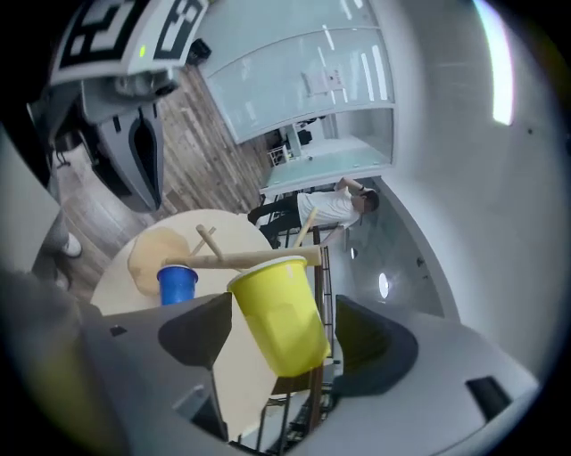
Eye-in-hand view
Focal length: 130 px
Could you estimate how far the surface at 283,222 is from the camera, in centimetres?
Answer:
156.6 cm.
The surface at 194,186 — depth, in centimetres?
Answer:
115.3 cm.
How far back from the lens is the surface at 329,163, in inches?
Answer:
88.8 in.
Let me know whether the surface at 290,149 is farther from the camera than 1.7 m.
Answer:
Yes.
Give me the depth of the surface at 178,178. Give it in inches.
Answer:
39.2 in.
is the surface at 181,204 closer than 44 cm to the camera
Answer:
No.
